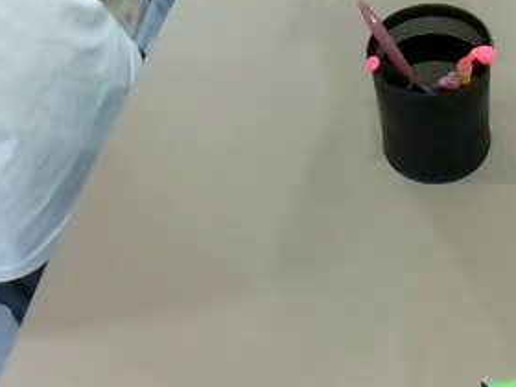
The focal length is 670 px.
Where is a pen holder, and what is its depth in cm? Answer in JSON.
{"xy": [435, 131], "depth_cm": 43.0}
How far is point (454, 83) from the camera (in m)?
0.394
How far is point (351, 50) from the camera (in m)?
0.565
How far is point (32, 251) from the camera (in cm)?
67.4
